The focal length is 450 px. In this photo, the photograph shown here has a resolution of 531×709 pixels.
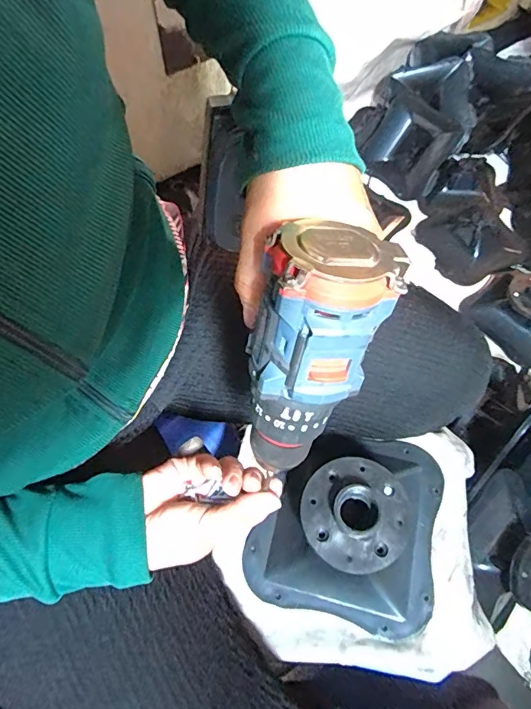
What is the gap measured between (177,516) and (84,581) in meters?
0.071

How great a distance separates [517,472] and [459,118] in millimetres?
812

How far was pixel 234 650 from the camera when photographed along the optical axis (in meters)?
0.351

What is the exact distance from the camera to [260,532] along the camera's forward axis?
0.462 meters

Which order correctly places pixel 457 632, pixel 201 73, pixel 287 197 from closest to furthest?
pixel 287 197 → pixel 457 632 → pixel 201 73

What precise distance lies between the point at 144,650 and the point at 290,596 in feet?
0.535

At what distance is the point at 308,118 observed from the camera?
0.226 metres

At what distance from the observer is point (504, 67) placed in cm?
106.5

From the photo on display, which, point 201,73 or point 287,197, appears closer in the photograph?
point 287,197

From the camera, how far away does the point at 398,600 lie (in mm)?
429

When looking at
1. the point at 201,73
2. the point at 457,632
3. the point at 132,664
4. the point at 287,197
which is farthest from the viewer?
the point at 201,73

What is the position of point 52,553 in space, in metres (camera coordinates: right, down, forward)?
(-0.137, 0.128, 0.292)

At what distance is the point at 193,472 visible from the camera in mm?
353

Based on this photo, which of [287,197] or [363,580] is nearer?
[287,197]

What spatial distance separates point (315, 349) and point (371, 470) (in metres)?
0.257

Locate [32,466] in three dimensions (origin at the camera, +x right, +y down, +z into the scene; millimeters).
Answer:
(-161, 77, 312)

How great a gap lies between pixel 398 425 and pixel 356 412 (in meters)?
0.047

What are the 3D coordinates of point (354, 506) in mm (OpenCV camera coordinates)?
(80, 137, 407)

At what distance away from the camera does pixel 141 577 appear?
1.015ft

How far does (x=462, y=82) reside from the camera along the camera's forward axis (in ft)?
3.483

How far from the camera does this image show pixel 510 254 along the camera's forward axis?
3.109 feet

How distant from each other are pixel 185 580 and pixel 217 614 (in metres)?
0.038

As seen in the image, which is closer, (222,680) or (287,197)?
(287,197)
